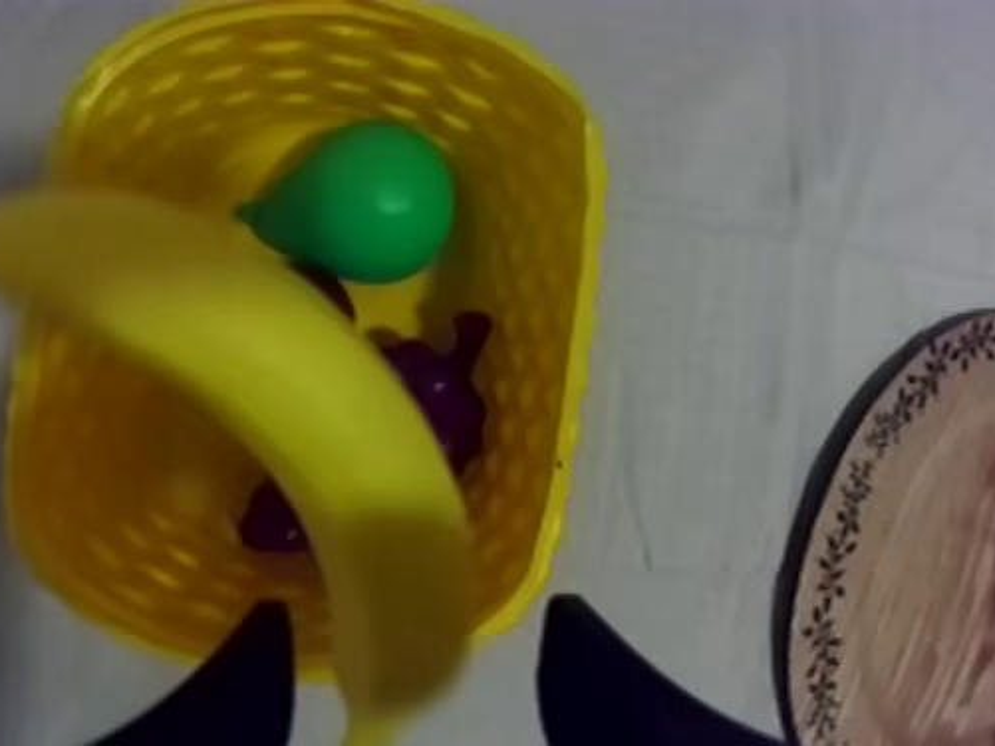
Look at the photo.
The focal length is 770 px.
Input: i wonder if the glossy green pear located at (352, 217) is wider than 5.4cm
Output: yes
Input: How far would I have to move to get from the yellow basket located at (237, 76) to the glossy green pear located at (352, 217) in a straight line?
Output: 7.1cm
